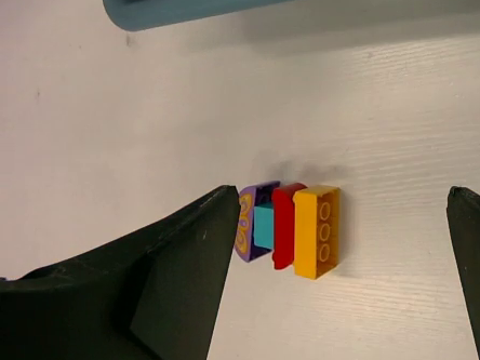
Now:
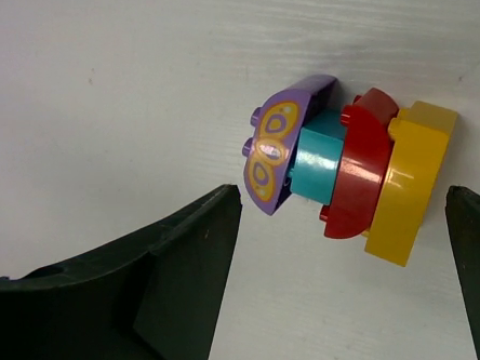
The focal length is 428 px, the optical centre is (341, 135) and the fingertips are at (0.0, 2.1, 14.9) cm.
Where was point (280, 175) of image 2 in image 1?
[249, 235]
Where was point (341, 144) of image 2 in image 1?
[273, 211]
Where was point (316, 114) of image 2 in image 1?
[266, 201]
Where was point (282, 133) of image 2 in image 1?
[246, 211]
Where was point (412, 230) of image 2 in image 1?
[313, 254]
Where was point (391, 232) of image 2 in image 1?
[304, 258]
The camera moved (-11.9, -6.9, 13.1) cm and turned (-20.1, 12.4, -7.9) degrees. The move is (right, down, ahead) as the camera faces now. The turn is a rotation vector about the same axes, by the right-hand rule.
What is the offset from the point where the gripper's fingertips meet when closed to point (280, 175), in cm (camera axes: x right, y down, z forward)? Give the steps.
Same point in image 1: (249, 235)
Lens distortion: small
With the camera's turn undone = (249, 235) rotated by (20.1, -12.4, 7.9) degrees = (144, 63)
Parallax in x = 144 - 280 = -136 px
Pixels from centre = 144 - 341 = -197 px
Depth = (focal length * move right - pixels from centre * move ahead) / parallax = (428 * (-11.9) - (-197) * 13.1) / (-136) = (-5093.2 - (-2580.7)) / (-136) = -2512.5 / (-136) = 18.5 cm
Right of the camera = (x - centre x) * depth / focal length = (280 - 341) * 18.5 / 428 = -2.6 cm
Down from the camera = (y - centre y) * depth / focal length = (175 - 135) * 18.5 / 428 = 1.7 cm
From the fingertips = (right, down, depth) - fingertips = (-2.6, 1.7, 18.5) - (0.0, 2.1, 14.9) = (-2.6, -0.4, 3.6) cm
Between the fingers? no
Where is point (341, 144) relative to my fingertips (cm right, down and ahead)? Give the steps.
Same point in image 1: (273, 211)
Lens distortion: small
With the camera's turn undone = (273, 211) rotated by (20.1, -12.4, 7.9) degrees = (172, 42)
Parallax in x = 172 - 341 = -169 px
Pixels from centre = 172 - 341 = -169 px
Depth = (focal length * move right - pixels from centre * move ahead) / parallax = (428 * (-11.9) - (-169) * 13.1) / (-169) = (-5093.2 - (-2213.9)) / (-169) = -2879.3 / (-169) = 17.0 cm
Right of the camera = (x - centre x) * depth / focal length = (341 - 341) * 17.0 / 428 = 0.0 cm
Down from the camera = (y - centre y) * depth / focal length = (144 - 135) * 17.0 / 428 = 0.4 cm
From the fingertips = (right, down, depth) - fingertips = (0.0, 0.4, 17.0) - (0.0, 2.1, 14.9) = (0.0, -1.7, 2.1) cm
Between the fingers? no
